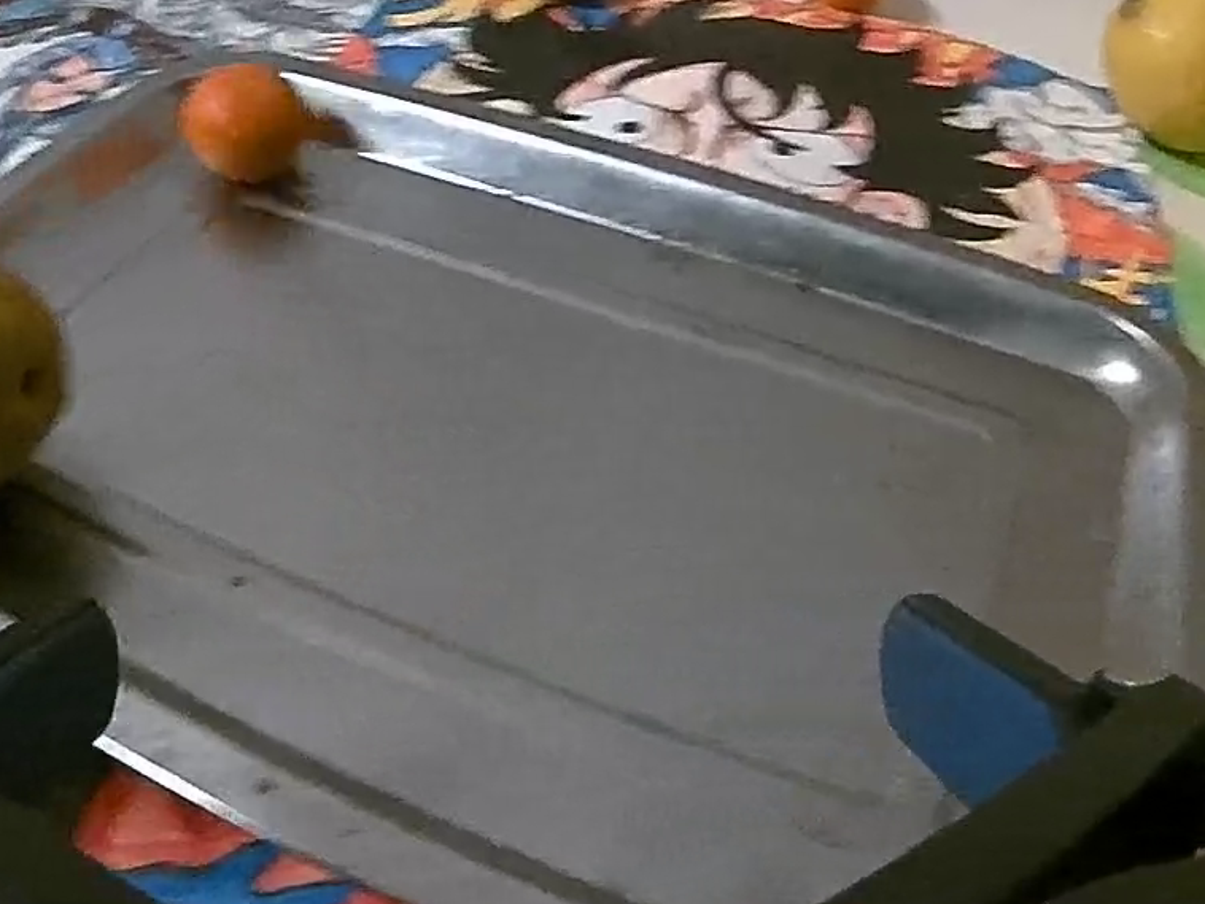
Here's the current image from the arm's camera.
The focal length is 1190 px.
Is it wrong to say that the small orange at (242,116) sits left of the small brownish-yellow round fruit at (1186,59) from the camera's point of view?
no
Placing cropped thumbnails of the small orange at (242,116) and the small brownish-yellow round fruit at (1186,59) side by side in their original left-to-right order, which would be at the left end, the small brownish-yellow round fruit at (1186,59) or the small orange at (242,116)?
the small orange
